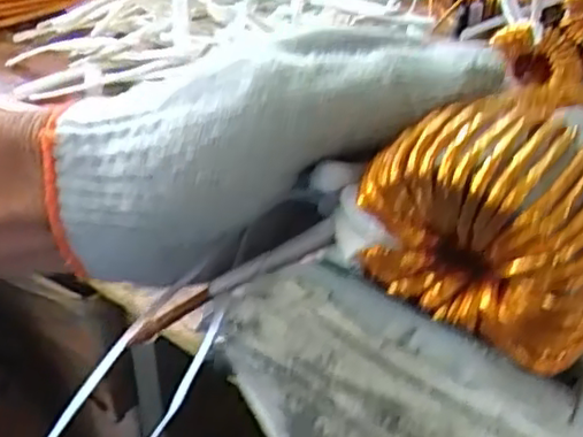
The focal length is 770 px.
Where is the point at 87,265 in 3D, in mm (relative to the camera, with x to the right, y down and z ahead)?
(-69, 16, 260)

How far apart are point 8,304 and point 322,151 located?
0.682 m

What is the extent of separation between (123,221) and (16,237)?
0.137ft

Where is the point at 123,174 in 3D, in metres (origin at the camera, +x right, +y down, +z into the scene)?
(-0.050, -0.013, 0.230)

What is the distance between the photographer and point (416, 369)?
20.0 cm

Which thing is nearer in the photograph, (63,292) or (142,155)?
(142,155)

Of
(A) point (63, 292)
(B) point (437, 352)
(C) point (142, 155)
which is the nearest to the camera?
(B) point (437, 352)

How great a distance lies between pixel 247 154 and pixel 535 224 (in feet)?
0.274

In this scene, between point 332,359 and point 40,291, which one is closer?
point 332,359

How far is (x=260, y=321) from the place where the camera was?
0.717ft

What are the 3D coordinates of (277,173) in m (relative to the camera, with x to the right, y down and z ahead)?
(-0.004, -0.013, 0.228)

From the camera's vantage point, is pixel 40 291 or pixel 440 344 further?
pixel 40 291

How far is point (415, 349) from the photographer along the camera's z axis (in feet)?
0.671

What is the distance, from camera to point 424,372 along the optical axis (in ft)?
0.655

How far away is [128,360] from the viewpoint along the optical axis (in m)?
0.841

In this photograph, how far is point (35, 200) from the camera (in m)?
0.247

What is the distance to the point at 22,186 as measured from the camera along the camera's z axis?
0.807 feet

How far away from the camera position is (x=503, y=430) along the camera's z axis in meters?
0.185

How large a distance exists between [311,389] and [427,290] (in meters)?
0.044

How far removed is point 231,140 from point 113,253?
6.4 cm

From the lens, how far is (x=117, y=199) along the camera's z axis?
0.775 ft

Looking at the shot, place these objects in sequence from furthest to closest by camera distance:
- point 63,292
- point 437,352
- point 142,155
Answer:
1. point 63,292
2. point 142,155
3. point 437,352

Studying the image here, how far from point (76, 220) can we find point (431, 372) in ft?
0.394
